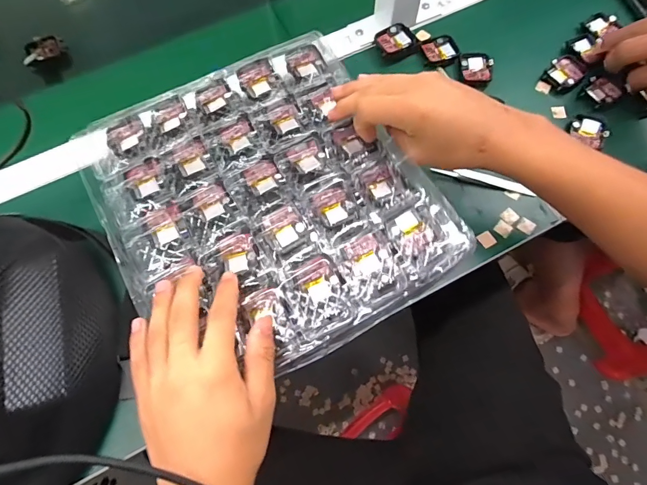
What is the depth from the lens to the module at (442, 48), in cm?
48.5
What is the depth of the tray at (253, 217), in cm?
35.4
